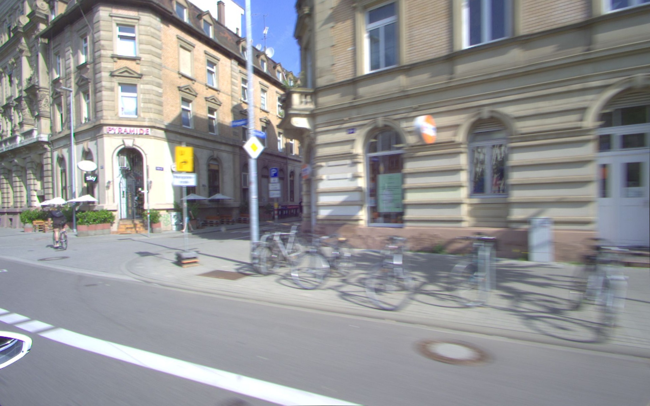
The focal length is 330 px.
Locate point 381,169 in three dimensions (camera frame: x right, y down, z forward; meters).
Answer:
(2.94, -1.99, 17.34)

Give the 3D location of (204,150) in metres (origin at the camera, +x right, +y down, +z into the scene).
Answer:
(-8.82, -4.16, 24.25)

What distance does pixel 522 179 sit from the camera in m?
8.17

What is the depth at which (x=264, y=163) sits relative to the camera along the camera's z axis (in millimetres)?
31176

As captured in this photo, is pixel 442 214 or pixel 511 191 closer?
pixel 511 191

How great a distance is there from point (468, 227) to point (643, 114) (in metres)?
5.95

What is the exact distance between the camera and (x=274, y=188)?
15.5m

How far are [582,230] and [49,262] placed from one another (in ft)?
45.5

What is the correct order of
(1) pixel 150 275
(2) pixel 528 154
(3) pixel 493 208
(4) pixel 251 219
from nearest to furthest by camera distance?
(1) pixel 150 275, (2) pixel 528 154, (3) pixel 493 208, (4) pixel 251 219

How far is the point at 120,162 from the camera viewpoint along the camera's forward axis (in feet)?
66.4

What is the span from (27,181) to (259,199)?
63.0 ft

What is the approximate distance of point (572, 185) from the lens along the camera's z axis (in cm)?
772

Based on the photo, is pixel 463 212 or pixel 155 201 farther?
pixel 155 201

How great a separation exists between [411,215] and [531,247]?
309cm

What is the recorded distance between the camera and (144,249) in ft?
40.3

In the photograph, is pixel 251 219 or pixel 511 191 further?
pixel 251 219

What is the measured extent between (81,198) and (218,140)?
9.49 m

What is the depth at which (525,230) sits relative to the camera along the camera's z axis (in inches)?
322

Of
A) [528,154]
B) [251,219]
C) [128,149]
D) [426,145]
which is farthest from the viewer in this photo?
[251,219]

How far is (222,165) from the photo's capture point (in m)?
26.0

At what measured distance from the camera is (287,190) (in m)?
35.0

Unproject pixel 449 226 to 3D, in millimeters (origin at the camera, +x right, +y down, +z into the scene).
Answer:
(3443, 454, 9222)

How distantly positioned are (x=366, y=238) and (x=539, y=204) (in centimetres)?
469
